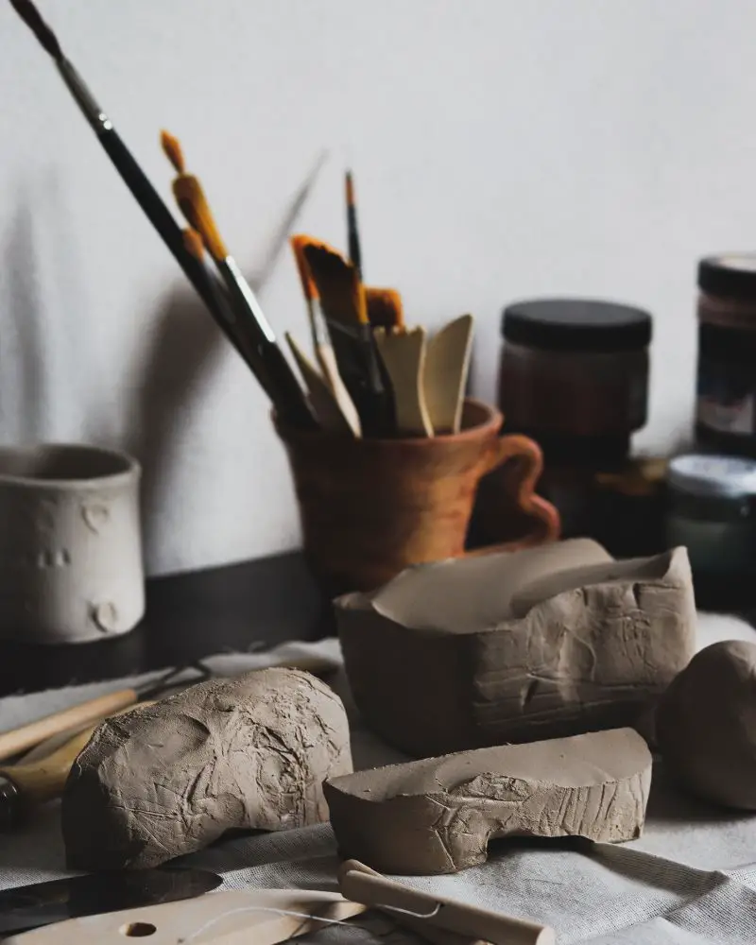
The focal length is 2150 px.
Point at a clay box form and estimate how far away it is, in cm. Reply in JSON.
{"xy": [517, 646], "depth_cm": 92.7}
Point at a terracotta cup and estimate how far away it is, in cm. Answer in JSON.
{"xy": [404, 495], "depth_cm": 108.9}
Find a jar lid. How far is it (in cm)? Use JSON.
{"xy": [575, 325], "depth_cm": 120.3}
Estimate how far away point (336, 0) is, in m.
1.16
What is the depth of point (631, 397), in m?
1.24
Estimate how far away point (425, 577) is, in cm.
98.7
